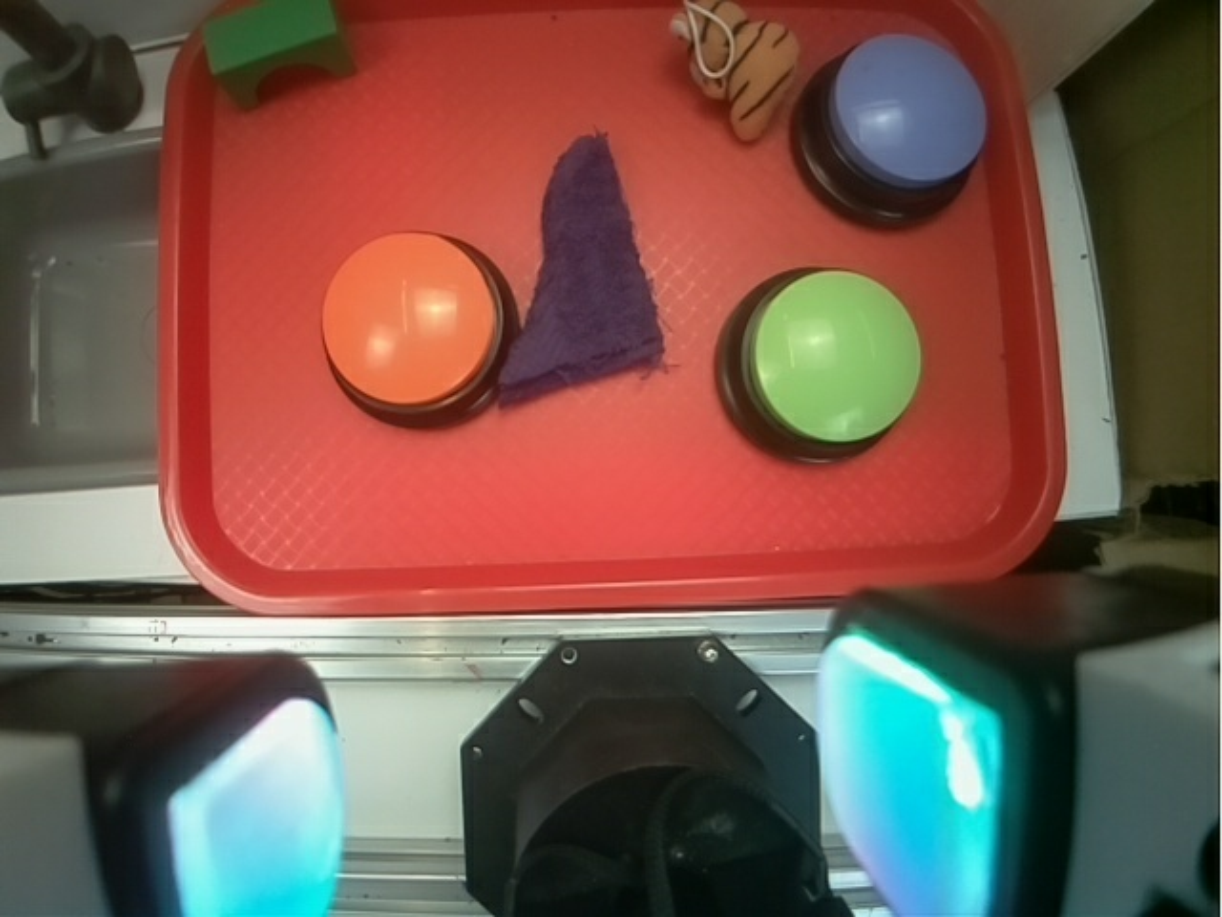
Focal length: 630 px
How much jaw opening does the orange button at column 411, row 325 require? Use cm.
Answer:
7.8 cm
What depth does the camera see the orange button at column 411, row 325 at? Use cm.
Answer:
26.1 cm
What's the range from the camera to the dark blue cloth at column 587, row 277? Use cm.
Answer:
28.2 cm
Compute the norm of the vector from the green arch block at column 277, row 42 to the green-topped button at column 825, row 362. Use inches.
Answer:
11.2 in
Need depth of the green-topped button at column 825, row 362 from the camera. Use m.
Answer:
0.261 m
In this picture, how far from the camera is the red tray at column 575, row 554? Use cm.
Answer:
29.1 cm
